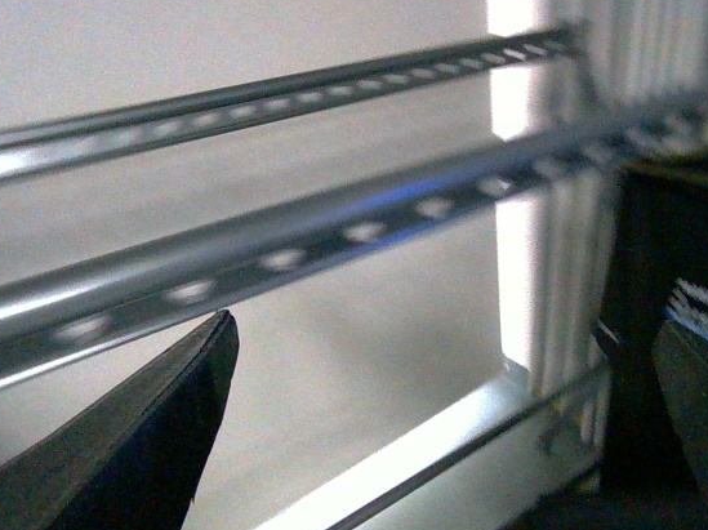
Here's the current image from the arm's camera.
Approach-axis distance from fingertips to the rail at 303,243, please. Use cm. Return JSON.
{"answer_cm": 19.9}

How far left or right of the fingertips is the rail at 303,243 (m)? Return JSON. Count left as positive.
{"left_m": 0.066}

